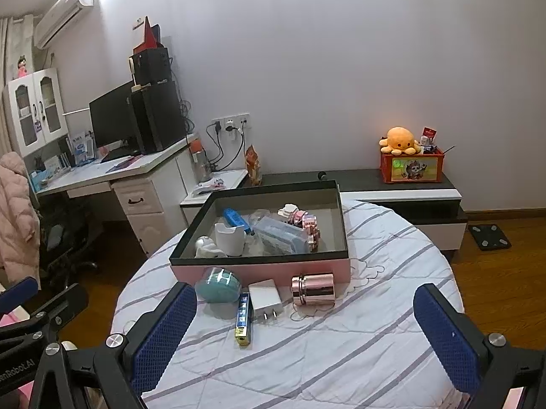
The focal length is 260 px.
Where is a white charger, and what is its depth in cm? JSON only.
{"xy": [264, 296], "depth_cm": 33.9}
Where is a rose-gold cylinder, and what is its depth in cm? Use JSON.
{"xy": [309, 289], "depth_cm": 32.4}
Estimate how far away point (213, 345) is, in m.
0.291
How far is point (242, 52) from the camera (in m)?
1.204
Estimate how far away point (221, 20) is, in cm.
110.1
